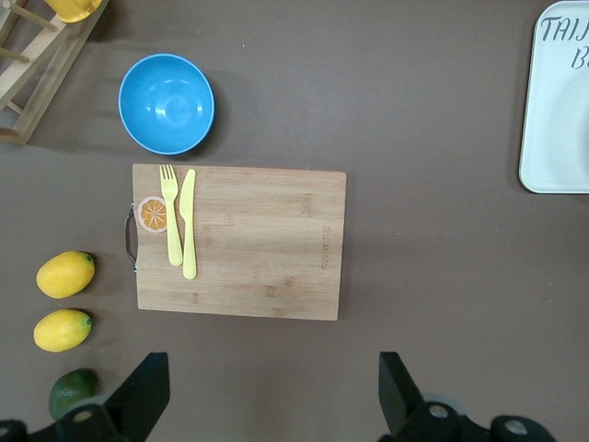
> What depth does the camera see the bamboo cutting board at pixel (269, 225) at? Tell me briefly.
Maybe 547 mm.
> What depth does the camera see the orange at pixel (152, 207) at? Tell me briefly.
Maybe 543 mm.
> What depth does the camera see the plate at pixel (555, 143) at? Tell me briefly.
Maybe 524 mm.
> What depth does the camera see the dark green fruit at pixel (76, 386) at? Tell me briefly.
Maybe 562 mm.
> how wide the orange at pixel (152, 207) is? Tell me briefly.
I'd say 45 mm.
